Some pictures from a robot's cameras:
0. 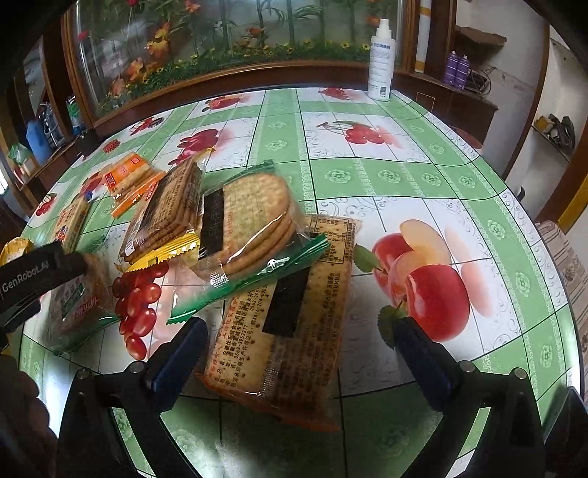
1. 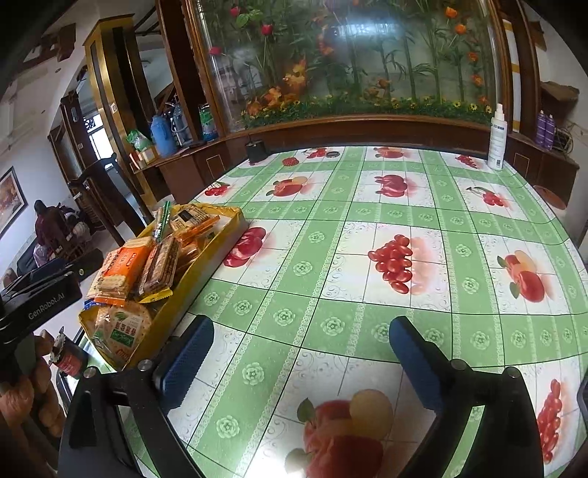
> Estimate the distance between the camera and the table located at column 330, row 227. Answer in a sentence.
The distance between the camera and the table located at column 330, row 227 comes out to 31.6 centimetres.
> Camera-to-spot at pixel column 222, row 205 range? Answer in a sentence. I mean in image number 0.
The distance from the camera to the spot at pixel column 222, row 205 is 12.3 centimetres.
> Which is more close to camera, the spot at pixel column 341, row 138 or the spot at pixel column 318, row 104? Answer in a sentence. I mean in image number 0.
Comparing how far the spot at pixel column 341, row 138 and the spot at pixel column 318, row 104 are from the camera, the nearer is the spot at pixel column 341, row 138.
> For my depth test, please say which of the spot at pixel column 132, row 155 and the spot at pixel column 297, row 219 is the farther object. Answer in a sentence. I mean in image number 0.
Between the spot at pixel column 132, row 155 and the spot at pixel column 297, row 219, the one lying at greater depth is the spot at pixel column 132, row 155.
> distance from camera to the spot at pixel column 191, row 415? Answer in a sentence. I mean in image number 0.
The depth at the spot at pixel column 191, row 415 is 8.4 centimetres.
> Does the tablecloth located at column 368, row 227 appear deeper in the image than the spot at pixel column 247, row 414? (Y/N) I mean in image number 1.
Y
